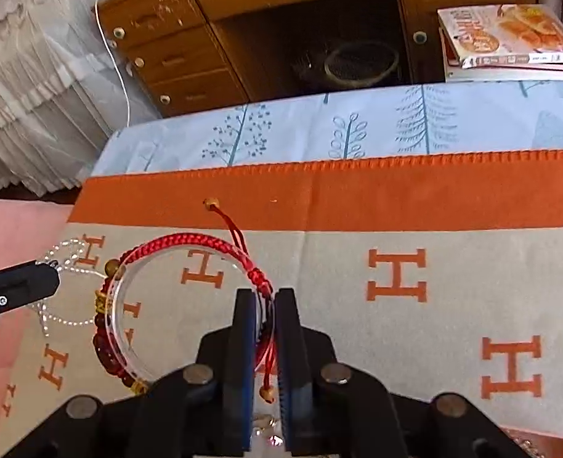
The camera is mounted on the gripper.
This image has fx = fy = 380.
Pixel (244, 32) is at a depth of 39.7 inches.
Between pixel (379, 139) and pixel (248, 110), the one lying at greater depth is pixel (248, 110).
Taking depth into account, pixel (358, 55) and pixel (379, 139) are 34.9 inches apart.
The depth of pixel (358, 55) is 43.1 inches.
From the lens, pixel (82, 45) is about 38.6 inches away.
